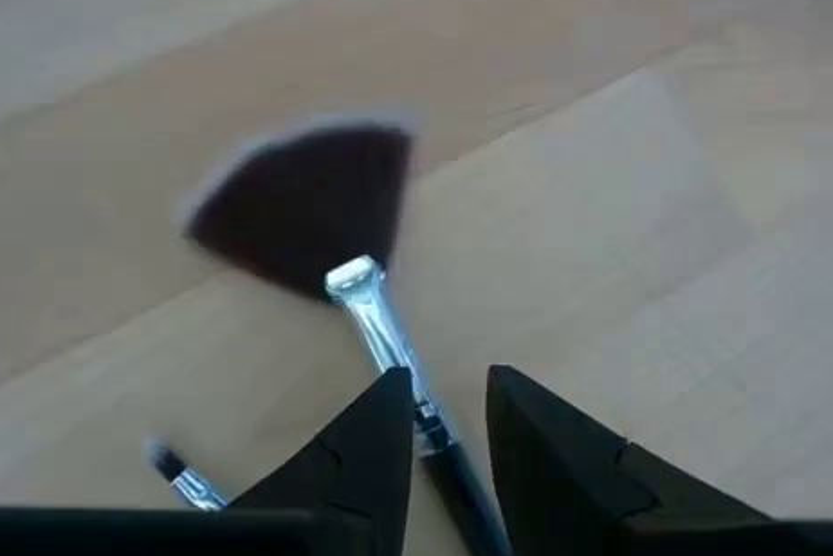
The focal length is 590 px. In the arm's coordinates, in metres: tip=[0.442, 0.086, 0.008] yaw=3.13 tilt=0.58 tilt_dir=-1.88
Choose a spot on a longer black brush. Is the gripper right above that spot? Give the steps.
Longer black brush: at (296, 210)
Going straight down, the gripper lands at: (420, 393)
Error right in the picture ≈ -0.025 m
Error up in the picture ≈ 0.037 m
Picture right, in the arm's axes = (cos(yaw), sin(yaw)) = (cos(3.13), sin(3.13)) = (-1.000, 0.012)
Picture up, in the arm's axes = (-sin(yaw), cos(yaw)) = (-0.012, -1.000)
Move = error right × picture right + error up × picture up = -0.025 × (-1.000, 0.012) + 0.037 × (-0.012, -1.000) = (0.025, -0.037) m
New position = tip + move = (0.442, 0.086) + (0.025, -0.037) = (0.467, 0.049) m
Distance to move = √(0.025² + (-0.037)²) = 0.045 m
Lined up (within 0.02 m)? 0.045 ≥ 0.02, so no
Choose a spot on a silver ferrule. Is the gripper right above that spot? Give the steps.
Silver ferrule: at (354, 282)
Going straight down, the gripper lands at: (420, 393)
Error right in the picture ≈ -0.014 m
Error up in the picture ≈ 0.022 m
Picture right, in the arm's axes = (cos(yaw), sin(yaw)) = (cos(3.13), sin(3.13)) = (-1.000, 0.012)
Picture up, in the arm's axes = (-sin(yaw), cos(yaw)) = (-0.012, -1.000)
Move = error right × picture right + error up × picture up = -0.014 × (-1.000, 0.012) + 0.022 × (-0.012, -1.000) = (0.014, -0.022) m
New position = tip + move = (0.442, 0.086) + (0.014, -0.022) = (0.456, 0.064) m
Distance to move = √(0.014² + (-0.022)²) = 0.026 m
Lined up (within 0.02 m)? 0.026 ≥ 0.02, so no
